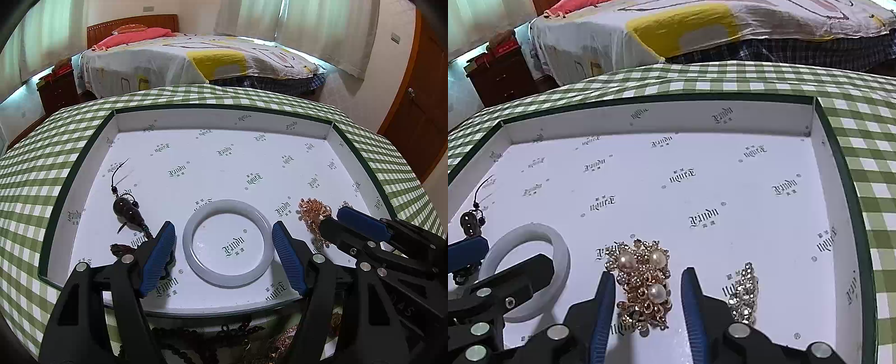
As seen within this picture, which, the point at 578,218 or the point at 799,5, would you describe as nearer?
the point at 578,218

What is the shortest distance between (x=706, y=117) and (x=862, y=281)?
17.2 cm

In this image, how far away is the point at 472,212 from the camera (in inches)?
7.61

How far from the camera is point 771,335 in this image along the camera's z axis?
107 millimetres

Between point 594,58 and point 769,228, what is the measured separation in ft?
1.958

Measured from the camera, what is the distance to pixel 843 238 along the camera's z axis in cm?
12.1

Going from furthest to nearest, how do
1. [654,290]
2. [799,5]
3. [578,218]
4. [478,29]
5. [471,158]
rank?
[478,29]
[799,5]
[471,158]
[578,218]
[654,290]

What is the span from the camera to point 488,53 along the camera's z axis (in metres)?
1.596

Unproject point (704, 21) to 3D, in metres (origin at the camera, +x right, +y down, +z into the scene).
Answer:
(0.066, -0.298, 0.450)

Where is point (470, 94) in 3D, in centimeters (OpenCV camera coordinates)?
(-172.5, -82.8, 186.7)

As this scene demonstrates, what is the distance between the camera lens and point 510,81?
1.739m

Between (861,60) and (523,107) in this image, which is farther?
(861,60)

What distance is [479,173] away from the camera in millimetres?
251

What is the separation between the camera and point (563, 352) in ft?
0.207

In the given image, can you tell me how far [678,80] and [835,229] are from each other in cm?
23.2

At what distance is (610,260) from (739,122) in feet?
0.485

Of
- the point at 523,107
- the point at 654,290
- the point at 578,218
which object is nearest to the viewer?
the point at 654,290

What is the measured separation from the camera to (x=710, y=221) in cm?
16.3

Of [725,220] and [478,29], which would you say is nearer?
[725,220]

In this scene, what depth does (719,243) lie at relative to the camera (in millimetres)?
150

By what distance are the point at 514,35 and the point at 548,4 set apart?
0.404m

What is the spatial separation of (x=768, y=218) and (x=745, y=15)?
0.489 meters

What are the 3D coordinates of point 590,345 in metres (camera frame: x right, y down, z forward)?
(-0.023, 0.047, 0.068)
